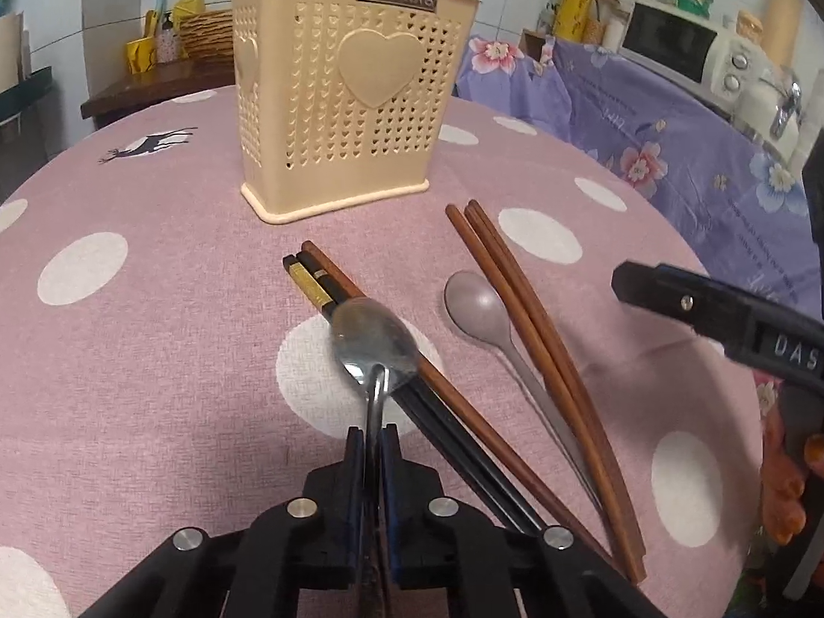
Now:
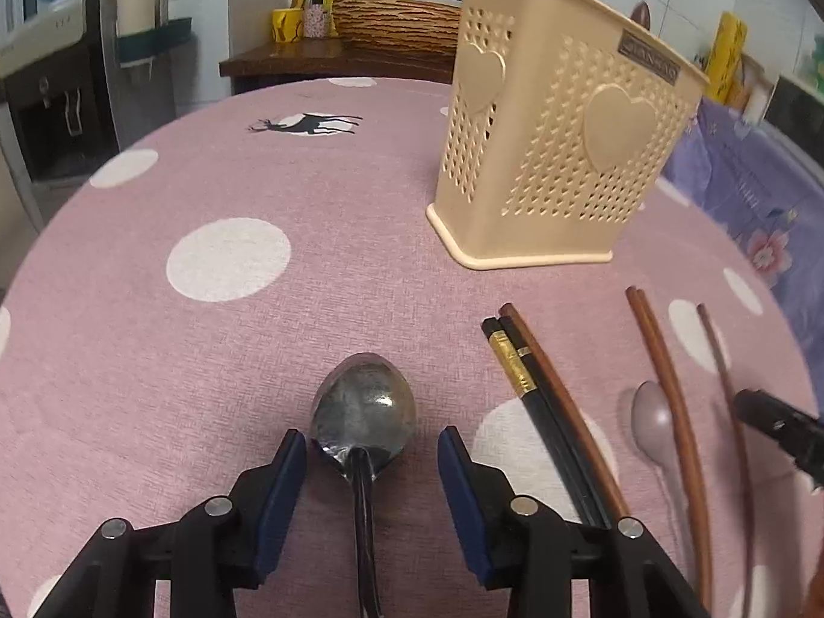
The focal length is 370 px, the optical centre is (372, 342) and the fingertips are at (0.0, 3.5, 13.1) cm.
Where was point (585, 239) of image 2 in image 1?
[389, 173]
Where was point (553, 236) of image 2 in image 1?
[352, 177]
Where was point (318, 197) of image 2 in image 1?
[153, 201]
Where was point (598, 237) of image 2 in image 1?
[404, 169]
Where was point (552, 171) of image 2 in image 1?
[325, 119]
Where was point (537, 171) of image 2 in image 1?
[309, 123]
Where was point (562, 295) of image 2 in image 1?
[370, 225]
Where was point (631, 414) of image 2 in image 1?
[450, 306]
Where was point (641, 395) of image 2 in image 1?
[456, 285]
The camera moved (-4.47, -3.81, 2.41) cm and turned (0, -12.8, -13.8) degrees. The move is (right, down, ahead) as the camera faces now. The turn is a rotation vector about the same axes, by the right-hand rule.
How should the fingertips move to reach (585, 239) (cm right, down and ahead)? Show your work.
In image 1: (389, 173)
Lens distortion: too large to triangulate
Estimated depth ~ 20.0 cm
Right of the camera ~ 13.6 cm
Down from the camera ~ -6.5 cm
Offset = (right, down, depth) - fingertips = (13.6, -6.5, 20.0) - (0.0, 3.5, 13.1) = (13.6, -10.0, 6.9) cm
Between the fingers? no
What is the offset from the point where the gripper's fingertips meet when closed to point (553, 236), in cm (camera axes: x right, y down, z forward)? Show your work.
In image 1: (352, 177)
Lens distortion: too large to triangulate
Estimated depth ~ 19.0 cm
Right of the camera ~ 10.5 cm
Down from the camera ~ -6.1 cm
Offset = (right, down, depth) - fingertips = (10.5, -6.1, 19.0) - (0.0, 3.5, 13.1) = (10.5, -9.6, 5.9) cm
Between the fingers? no
